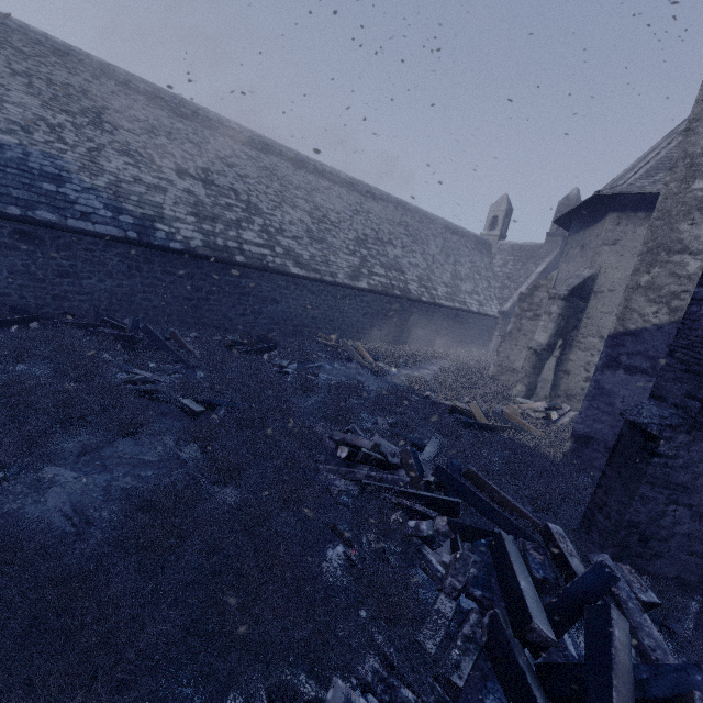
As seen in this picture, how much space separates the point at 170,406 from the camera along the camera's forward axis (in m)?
6.72

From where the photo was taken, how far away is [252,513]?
13.0 ft

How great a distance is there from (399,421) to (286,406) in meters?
2.58

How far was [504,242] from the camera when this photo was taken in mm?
30344

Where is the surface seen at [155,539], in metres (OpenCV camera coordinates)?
(-1.89, 1.82, 3.40)

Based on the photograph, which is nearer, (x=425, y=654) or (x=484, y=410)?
(x=425, y=654)

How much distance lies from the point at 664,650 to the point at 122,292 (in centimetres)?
1287

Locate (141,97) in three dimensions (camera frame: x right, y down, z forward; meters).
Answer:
(-8.31, -10.04, 13.88)

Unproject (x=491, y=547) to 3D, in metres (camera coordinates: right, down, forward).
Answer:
(1.73, 2.43, 4.35)

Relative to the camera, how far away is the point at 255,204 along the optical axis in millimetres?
14359

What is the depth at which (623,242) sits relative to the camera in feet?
35.4

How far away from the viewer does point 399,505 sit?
4695 millimetres

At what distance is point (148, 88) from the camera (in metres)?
14.3

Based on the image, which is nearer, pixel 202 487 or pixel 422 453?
pixel 202 487

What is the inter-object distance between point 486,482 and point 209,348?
7502 millimetres

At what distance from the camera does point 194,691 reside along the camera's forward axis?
8.11ft

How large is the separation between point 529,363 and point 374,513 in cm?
941

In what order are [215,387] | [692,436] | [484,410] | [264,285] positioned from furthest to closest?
[264,285], [484,410], [215,387], [692,436]

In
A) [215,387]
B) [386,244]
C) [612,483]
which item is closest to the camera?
[612,483]

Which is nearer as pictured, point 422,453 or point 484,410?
point 422,453

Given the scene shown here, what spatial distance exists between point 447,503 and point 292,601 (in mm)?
2501

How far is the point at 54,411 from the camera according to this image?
5219 millimetres

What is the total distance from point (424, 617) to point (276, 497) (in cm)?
202
